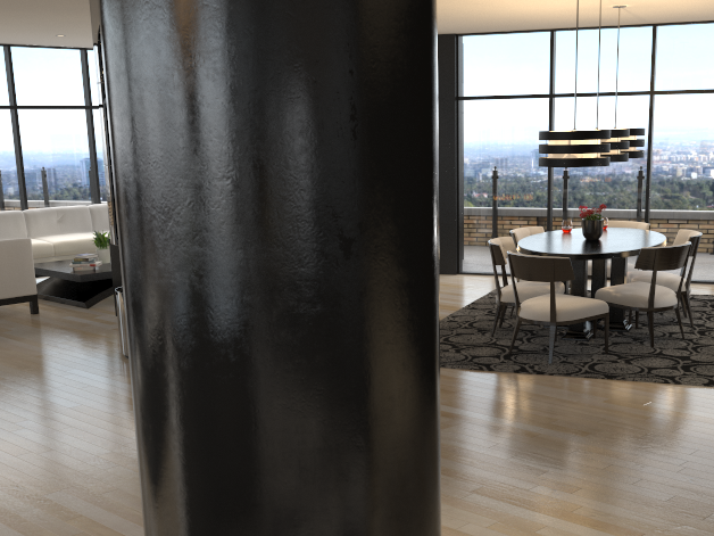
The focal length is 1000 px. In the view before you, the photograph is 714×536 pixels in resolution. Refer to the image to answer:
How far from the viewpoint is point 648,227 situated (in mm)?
9460

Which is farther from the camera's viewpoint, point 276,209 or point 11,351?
point 11,351

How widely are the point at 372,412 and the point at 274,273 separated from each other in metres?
0.46

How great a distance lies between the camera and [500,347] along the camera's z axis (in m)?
7.90

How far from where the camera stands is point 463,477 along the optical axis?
4.99 meters

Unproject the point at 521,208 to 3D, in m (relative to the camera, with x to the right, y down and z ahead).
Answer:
(1.91, -0.68, 11.72)

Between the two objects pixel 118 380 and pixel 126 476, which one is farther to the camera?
pixel 118 380

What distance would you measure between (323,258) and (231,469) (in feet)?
2.03

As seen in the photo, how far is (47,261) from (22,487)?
23.2 feet

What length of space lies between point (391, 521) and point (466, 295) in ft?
25.9

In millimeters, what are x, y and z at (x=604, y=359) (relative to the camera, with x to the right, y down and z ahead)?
(1853, 677, 7422)

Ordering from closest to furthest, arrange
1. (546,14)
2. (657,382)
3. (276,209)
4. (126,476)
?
(276,209) < (126,476) < (657,382) < (546,14)

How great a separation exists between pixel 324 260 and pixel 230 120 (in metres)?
0.41

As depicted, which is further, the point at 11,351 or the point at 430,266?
the point at 11,351

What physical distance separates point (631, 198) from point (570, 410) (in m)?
5.57

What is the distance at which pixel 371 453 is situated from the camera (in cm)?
269

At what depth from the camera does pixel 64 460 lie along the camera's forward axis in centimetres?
547

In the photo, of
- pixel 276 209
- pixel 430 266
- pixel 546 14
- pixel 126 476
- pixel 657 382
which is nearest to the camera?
pixel 276 209

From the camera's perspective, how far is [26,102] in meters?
12.5

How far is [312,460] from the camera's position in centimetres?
265

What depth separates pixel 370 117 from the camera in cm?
258

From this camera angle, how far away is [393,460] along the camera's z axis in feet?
8.94

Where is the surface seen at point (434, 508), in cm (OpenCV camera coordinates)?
(23, 70, 287)
